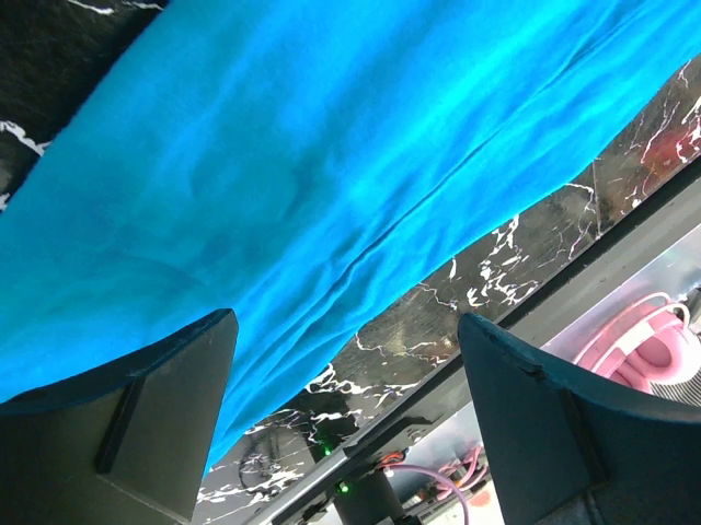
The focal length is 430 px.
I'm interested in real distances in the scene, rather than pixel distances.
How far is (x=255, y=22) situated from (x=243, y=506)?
0.402 metres

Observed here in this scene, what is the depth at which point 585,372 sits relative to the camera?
9.2 centimetres

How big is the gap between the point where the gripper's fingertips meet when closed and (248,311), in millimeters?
45

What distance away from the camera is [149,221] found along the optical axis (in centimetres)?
12.3

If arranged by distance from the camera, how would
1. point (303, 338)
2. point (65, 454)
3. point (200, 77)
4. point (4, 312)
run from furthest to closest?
1. point (303, 338)
2. point (4, 312)
3. point (200, 77)
4. point (65, 454)

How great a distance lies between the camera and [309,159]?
0.438ft

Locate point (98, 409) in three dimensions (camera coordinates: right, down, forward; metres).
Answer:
(-0.042, 0.024, 0.070)

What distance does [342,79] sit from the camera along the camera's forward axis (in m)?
0.121

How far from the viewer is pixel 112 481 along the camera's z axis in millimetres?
75

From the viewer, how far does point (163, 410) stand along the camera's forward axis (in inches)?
3.70

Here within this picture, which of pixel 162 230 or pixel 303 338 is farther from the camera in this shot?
pixel 303 338

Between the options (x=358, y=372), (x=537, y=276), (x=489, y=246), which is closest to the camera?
(x=489, y=246)

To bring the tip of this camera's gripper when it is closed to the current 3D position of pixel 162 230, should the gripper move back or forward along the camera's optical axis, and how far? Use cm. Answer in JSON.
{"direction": "back", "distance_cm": 2.1}

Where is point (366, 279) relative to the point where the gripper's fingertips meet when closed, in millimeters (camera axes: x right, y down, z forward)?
(8, -14, 40)

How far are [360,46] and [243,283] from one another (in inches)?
3.48

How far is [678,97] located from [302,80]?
233 millimetres

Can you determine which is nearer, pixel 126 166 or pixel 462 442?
pixel 126 166

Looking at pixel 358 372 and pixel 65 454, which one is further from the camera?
pixel 358 372

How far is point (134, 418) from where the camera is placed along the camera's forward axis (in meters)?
0.081

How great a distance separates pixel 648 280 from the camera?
509 millimetres

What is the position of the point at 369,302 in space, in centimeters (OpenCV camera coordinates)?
(0.8, 1.7, 19.7)

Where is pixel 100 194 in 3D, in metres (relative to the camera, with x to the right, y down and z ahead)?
(-0.065, -0.019, 0.109)

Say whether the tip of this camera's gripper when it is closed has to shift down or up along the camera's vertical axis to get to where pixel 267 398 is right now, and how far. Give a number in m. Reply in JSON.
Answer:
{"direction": "down", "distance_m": 0.049}

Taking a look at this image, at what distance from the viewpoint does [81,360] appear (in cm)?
14.9

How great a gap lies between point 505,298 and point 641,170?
0.124 meters

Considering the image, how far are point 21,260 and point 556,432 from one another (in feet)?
0.440

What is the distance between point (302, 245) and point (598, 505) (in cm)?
11.6
